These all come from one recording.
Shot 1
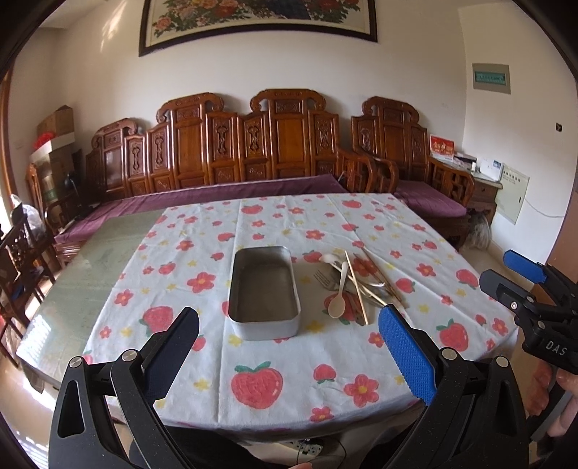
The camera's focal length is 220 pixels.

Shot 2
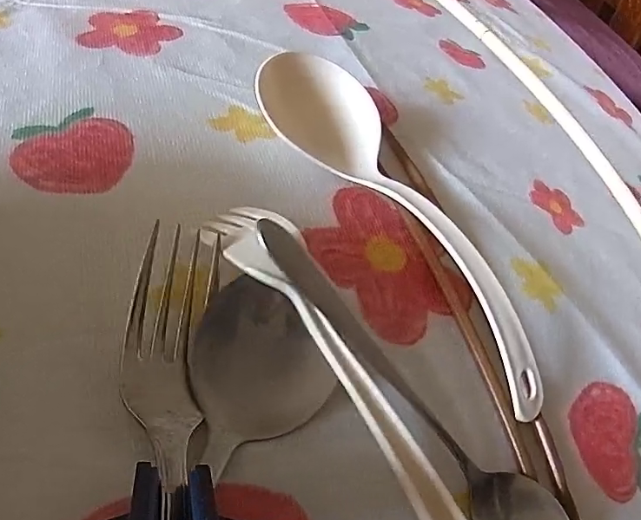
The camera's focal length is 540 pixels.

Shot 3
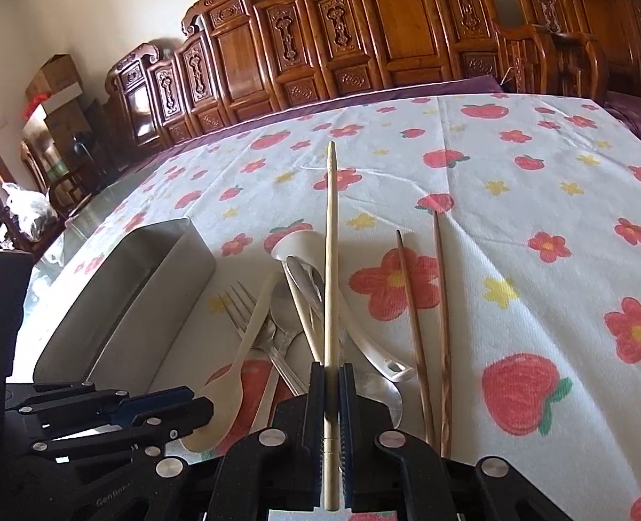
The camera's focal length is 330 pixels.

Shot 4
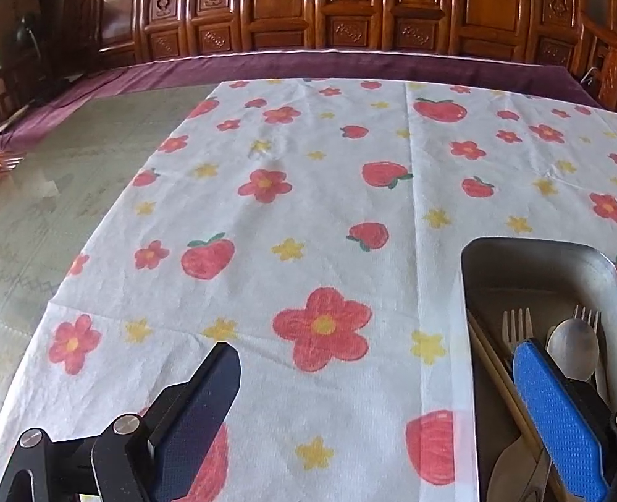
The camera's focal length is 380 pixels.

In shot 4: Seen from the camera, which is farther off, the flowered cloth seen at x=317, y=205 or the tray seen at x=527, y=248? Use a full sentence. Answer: Depth comparison of the flowered cloth seen at x=317, y=205 and the tray seen at x=527, y=248: the farther is the flowered cloth.
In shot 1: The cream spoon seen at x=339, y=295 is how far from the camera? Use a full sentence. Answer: The cream spoon seen at x=339, y=295 sits 17.2 inches from the camera.
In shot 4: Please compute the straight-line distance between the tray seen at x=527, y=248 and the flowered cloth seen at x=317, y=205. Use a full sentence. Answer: Measured point to point, the tray seen at x=527, y=248 and the flowered cloth seen at x=317, y=205 are 7.7 inches apart.
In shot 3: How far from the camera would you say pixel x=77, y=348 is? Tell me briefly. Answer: Along the camera's viewing axis, pixel x=77, y=348 is 10.2 inches out.
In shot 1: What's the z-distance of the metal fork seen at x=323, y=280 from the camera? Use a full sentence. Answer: The z-distance from the camera to the metal fork seen at x=323, y=280 is 19.1 inches.
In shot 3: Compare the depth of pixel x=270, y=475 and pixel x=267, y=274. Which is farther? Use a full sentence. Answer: Between pixel x=270, y=475 and pixel x=267, y=274, the greater distance from the camera belongs to pixel x=267, y=274.
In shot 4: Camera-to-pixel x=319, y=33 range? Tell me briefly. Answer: The depth of pixel x=319, y=33 is 43.8 inches.
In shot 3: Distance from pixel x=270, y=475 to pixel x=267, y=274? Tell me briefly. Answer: As the crow flies, pixel x=267, y=274 to pixel x=270, y=475 is 8.8 inches.
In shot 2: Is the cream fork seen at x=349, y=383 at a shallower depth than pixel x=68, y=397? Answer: No.
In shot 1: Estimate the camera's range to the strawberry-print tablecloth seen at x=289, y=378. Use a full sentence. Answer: From the lens, the strawberry-print tablecloth seen at x=289, y=378 is about 11.8 inches away.
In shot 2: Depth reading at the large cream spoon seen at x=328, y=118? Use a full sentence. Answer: The large cream spoon seen at x=328, y=118 is at a depth of 8.8 inches.
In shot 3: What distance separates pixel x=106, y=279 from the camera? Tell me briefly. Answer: The camera is separated from pixel x=106, y=279 by 12.1 inches.
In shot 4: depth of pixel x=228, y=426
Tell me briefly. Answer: The camera depth at pixel x=228, y=426 is 8.6 inches.
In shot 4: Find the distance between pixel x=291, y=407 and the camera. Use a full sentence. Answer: From where the picture was taken, pixel x=291, y=407 is about 8.9 inches away.
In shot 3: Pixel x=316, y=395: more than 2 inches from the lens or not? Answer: Yes.
